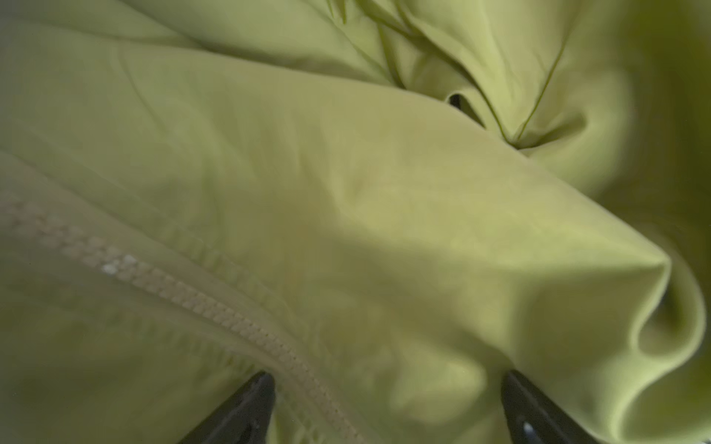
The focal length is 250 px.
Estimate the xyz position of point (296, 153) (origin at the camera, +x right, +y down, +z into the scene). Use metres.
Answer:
(-0.030, -0.029, 0.089)

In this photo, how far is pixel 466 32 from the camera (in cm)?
9.1

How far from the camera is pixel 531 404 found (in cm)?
7.3

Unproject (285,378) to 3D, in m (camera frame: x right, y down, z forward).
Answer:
(-0.035, 0.048, 0.092)

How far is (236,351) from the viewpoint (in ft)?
0.297

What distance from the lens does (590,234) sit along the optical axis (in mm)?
84

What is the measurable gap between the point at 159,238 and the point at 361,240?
68 mm

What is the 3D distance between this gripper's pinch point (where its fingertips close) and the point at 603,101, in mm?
139

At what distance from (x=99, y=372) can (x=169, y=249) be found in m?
0.040

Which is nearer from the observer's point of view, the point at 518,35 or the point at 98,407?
the point at 98,407

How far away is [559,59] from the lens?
0.349 feet

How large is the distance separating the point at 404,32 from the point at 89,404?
0.518 feet

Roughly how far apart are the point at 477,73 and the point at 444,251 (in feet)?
0.206

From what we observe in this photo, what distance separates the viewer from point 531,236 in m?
0.087

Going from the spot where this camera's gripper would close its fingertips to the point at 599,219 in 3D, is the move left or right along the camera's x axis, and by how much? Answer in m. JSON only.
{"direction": "right", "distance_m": 0.074}

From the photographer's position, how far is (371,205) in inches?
3.47

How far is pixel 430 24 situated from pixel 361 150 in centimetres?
5.1

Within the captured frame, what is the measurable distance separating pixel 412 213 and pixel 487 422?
0.079 meters

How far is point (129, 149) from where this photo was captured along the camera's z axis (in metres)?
0.082

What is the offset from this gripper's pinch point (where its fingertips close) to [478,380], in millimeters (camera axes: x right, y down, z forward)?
(37, -2, 0)

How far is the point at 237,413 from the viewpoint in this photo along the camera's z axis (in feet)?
0.227

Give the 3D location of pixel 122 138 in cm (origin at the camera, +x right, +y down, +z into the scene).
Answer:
(-8.4, -3.1, 8.1)
